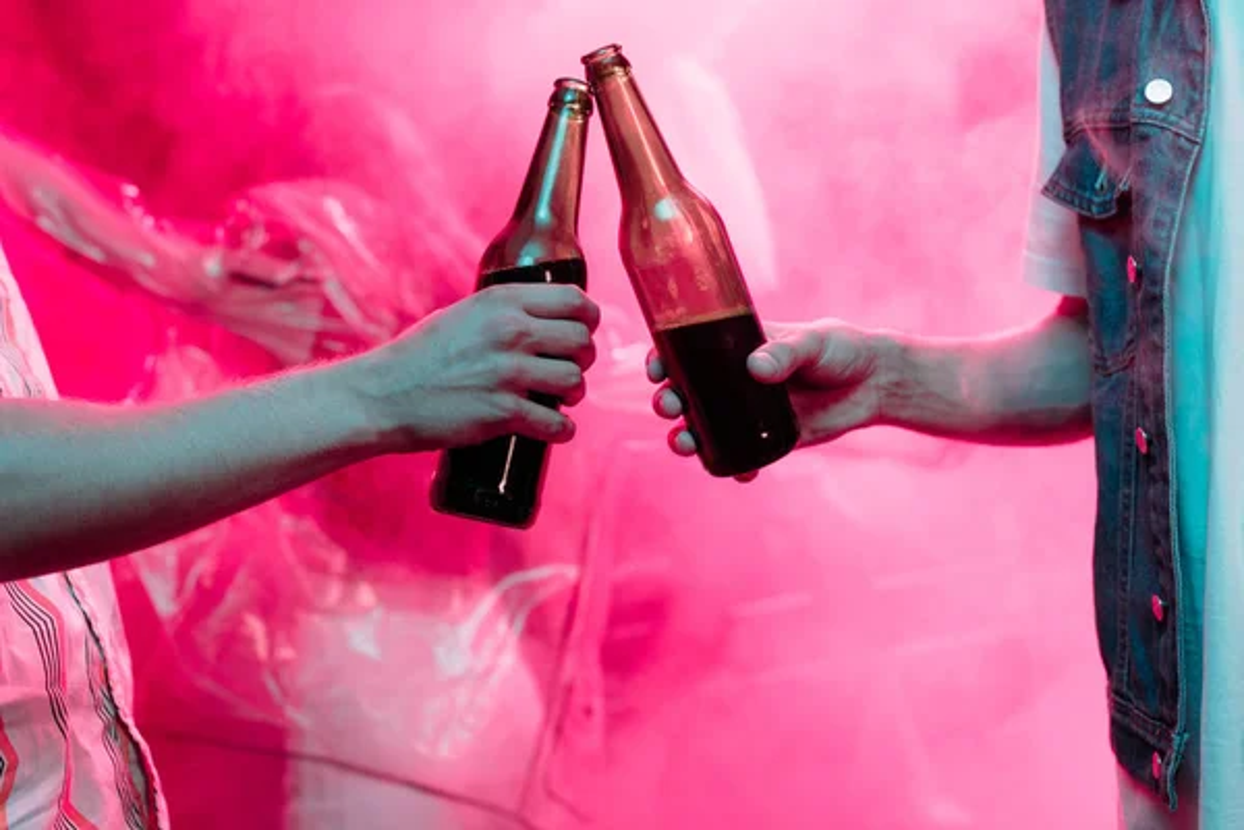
- Can I get the width of the dark beer bottle at (511, 262)?
A: 20.3 cm
B: 8.6 cm
C: 5.6 cm
D: 13.3 cm
- C: 5.6 cm
- Checking: how far is the dark beer bottle at (511, 262) from my camera right now?
A: 186.8 cm
B: 92.9 cm
- B: 92.9 cm
- Longest visible extent of the dark beer bottle at (511, 262)?
A: 23.5 cm
B: 47.1 cm
- A: 23.5 cm
